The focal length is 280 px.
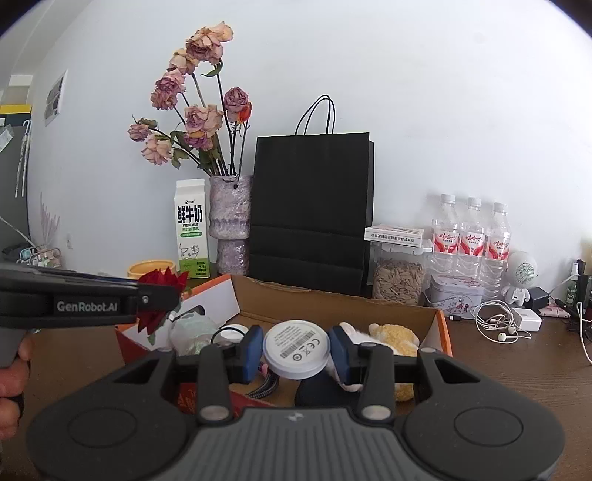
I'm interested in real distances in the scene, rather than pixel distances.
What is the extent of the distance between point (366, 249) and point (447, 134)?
1.080ft

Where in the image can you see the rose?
[164,277]

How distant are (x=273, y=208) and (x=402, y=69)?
1.501 ft

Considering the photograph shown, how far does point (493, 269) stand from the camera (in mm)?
480

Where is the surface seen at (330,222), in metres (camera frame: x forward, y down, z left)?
(0.528, -0.088, -0.066)

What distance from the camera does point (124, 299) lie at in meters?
0.121

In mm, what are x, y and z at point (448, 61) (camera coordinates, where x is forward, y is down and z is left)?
(433, -483, -357)

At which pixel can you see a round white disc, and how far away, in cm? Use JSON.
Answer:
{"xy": [296, 348], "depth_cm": 12.7}

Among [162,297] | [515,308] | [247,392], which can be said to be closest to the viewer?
[162,297]

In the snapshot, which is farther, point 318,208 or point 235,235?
point 235,235

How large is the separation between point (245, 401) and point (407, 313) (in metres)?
0.248

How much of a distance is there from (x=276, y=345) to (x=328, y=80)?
2.151 ft

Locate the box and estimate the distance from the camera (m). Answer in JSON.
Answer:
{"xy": [441, 325], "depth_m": 0.284}

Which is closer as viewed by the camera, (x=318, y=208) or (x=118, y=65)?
(x=318, y=208)

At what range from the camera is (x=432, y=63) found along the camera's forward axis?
45.1 centimetres

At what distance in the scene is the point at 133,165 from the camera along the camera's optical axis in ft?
2.802

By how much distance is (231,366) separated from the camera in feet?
0.295

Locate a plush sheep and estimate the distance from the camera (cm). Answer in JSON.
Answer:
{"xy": [392, 335], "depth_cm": 28.5}

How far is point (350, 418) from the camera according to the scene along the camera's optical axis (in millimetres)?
53

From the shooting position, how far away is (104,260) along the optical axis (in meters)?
1.065

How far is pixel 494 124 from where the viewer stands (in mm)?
439
